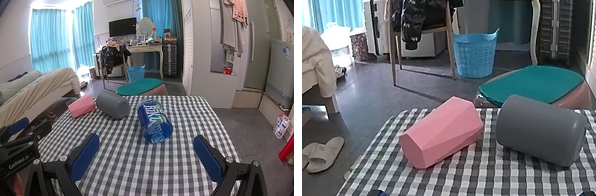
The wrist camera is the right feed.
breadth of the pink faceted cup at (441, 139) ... 5.9 cm
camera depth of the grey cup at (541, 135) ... 32.5 cm
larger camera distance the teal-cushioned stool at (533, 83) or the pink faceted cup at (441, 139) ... The teal-cushioned stool
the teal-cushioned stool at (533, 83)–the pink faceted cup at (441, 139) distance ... 43.7 cm
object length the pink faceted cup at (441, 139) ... 10.9 cm
